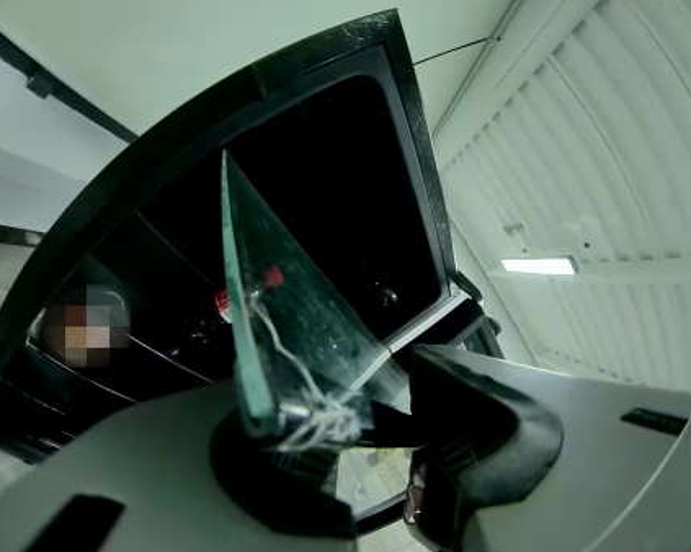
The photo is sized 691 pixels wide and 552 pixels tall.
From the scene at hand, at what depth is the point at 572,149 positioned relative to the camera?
1.227 meters

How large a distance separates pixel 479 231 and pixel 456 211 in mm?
464

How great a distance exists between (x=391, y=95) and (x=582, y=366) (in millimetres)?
4334

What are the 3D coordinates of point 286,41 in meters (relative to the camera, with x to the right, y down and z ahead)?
(-0.226, -0.768, 0.602)

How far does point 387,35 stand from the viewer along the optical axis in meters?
0.112

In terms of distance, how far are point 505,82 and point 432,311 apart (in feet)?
6.394

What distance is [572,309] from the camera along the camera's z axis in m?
2.239

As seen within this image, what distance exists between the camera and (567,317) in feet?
7.875

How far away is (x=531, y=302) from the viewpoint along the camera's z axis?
296.6cm

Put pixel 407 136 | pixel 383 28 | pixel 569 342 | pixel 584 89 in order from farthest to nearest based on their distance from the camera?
pixel 569 342
pixel 584 89
pixel 407 136
pixel 383 28

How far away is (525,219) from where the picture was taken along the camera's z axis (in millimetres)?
2220

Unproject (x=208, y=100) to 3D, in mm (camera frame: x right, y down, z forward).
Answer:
(-81, -94, 110)

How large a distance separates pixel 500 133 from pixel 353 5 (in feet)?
6.414

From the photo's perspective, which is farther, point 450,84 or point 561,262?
point 561,262

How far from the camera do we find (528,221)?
2.179 meters

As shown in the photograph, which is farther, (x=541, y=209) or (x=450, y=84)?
(x=541, y=209)

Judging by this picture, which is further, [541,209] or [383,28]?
[541,209]

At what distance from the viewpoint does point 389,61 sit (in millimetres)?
125

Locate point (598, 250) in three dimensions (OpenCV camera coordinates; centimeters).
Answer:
(219.6, -12.5, 151.3)

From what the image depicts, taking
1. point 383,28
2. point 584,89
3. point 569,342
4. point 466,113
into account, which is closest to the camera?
point 383,28

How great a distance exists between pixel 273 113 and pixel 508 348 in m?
4.493

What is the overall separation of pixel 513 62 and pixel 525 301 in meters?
3.161

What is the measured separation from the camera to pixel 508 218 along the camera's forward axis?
2442mm
